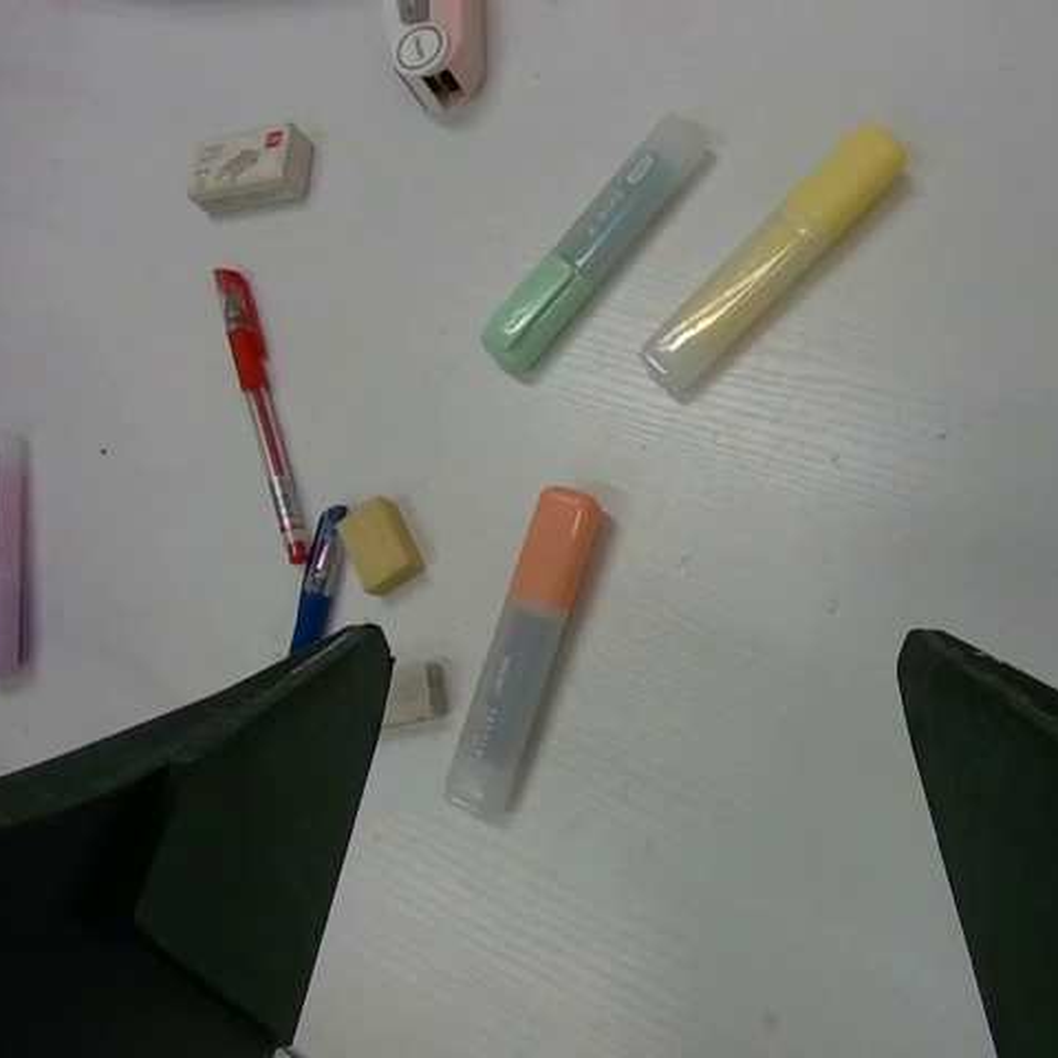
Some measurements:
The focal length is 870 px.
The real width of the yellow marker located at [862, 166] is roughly 2 centimetres.
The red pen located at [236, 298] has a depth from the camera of 39 centimetres.
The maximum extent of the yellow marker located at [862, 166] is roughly 12 centimetres.
